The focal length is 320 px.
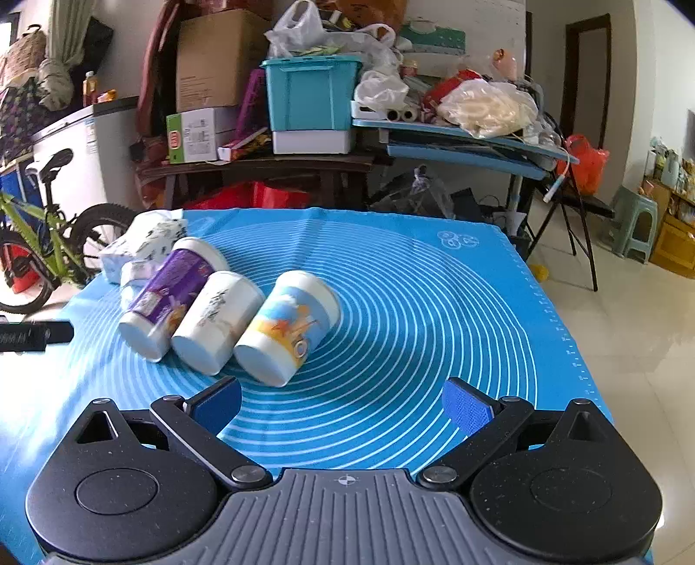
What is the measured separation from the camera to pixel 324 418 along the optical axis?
0.749 ft

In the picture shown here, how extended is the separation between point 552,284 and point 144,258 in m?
1.490

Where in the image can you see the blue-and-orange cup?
[289,326]

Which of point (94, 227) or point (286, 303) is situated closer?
point (286, 303)

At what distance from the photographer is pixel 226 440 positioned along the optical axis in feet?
0.679

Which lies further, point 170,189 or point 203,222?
point 170,189

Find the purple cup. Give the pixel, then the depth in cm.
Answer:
(174,296), 26.8 cm

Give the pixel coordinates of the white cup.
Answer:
(215,320)

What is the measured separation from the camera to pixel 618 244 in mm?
1556

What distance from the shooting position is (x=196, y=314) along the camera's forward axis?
0.803ft

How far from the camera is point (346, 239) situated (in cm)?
47.8

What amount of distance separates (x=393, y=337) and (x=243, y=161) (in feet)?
3.105

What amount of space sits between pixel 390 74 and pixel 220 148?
62.0 centimetres

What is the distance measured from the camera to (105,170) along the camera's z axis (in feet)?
3.179

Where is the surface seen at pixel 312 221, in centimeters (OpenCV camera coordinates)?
(-6.0, -14.2, 53.7)

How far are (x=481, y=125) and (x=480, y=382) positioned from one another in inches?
30.86

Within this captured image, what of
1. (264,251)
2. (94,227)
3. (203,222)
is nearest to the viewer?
(264,251)

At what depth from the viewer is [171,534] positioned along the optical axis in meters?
0.036

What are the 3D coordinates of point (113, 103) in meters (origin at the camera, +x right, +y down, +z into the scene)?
(-0.962, -0.827, 0.871)

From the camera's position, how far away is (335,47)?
0.797 metres
